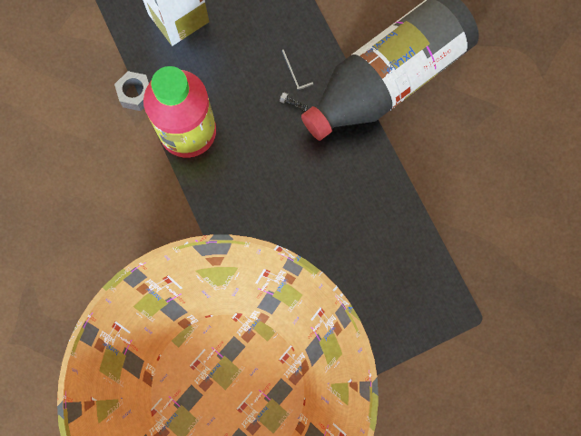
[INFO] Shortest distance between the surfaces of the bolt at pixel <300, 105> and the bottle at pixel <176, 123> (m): 0.067
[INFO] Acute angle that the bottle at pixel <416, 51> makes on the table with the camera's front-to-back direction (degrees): 51
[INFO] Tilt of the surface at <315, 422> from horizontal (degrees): 55
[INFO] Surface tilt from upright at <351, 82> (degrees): 61
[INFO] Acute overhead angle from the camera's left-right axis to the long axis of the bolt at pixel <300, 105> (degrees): 27
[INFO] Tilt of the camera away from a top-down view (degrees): 13
